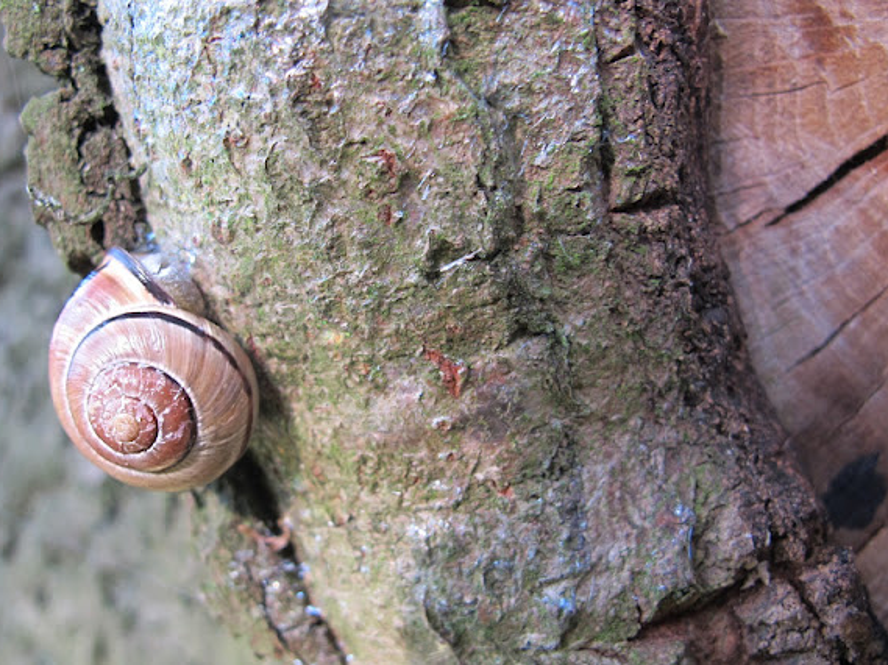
From the lens, the snail shell at column 147, row 383 is about 3 in away.
